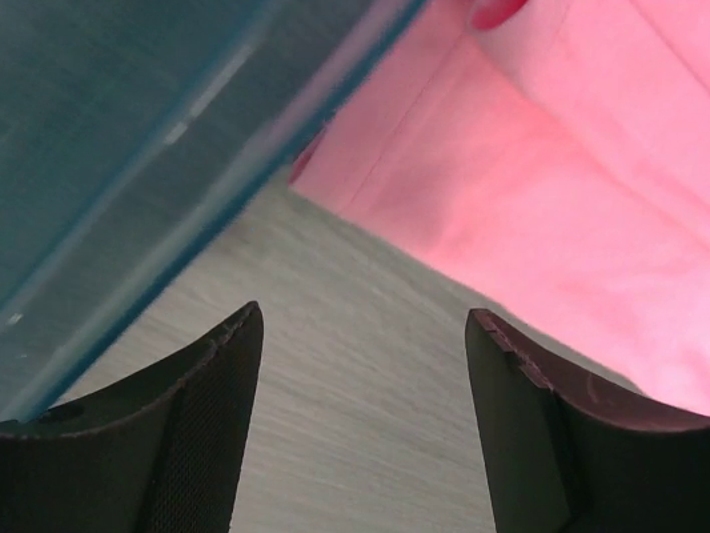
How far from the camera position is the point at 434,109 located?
5.80 inches

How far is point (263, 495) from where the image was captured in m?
0.24

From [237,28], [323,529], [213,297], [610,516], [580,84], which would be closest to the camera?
[610,516]

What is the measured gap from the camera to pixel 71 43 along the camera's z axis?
12.2 cm

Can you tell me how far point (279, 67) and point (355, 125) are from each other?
0.086 ft

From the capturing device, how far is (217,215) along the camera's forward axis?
0.15 meters

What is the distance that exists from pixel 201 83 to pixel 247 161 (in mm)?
24

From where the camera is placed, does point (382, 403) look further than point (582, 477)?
Yes

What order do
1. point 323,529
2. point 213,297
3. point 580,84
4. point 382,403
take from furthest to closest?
point 323,529 → point 382,403 → point 213,297 → point 580,84

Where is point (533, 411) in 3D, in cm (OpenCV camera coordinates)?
(3.1, 2.5, 9.0)

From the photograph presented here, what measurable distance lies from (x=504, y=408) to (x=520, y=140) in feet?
0.28

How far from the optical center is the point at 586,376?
0.09m

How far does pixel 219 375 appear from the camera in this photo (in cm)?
10.6

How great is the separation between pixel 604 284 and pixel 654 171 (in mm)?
49

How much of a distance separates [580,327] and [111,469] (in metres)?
0.20

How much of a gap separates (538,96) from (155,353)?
0.489ft

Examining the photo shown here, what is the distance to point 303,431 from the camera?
0.722 ft

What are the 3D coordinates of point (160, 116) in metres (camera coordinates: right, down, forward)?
(-0.050, -0.039, 0.135)

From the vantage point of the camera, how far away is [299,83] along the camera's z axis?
0.14m

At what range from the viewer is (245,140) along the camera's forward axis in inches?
5.64

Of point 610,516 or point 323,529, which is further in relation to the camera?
point 323,529

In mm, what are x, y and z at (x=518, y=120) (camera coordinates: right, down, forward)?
(50, -44, 154)

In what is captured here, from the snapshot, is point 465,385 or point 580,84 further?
point 465,385
